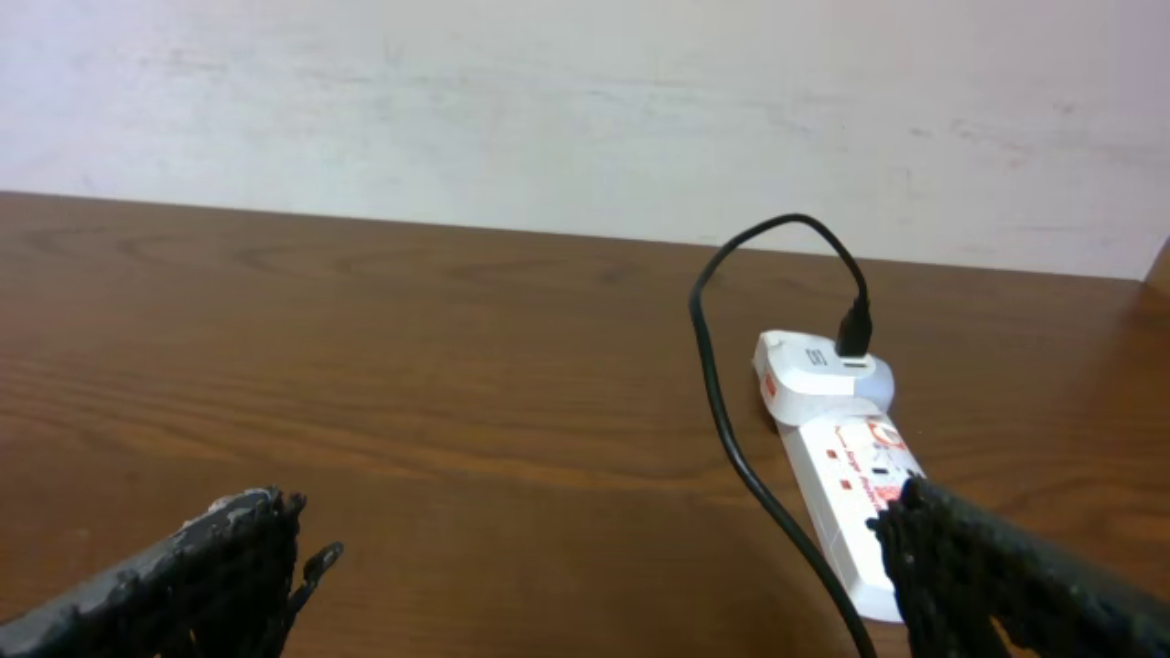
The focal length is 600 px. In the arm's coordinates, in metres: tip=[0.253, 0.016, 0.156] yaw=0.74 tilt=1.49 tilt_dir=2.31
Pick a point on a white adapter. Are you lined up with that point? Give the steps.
White adapter: pixel (827, 392)
Spot straight below the gripper: below the picture
Offset right in the picture: about 0.140 m
Offset up in the picture: about 0.204 m
Picture right, in the arm's axes = (cos(yaw), sin(yaw)) = (cos(0.74), sin(0.74)) = (0.738, 0.674)
Picture up, in the arm's axes = (-sin(yaw), cos(yaw)) = (-0.674, 0.738)
Move = offset right * picture right + offset up * picture up = 0.140 * (0.738, 0.674) + 0.204 * (-0.674, 0.738) = (-0.034, 0.245) m
Target = tip + move = (0.253, 0.016) + (-0.034, 0.245) = (0.219, 0.261) m
Distance to move = sqrt((-0.034)^2 + 0.245^2) = 0.247 m
Lined up (within 0.02 m)? 0.247 >= 0.02, so no
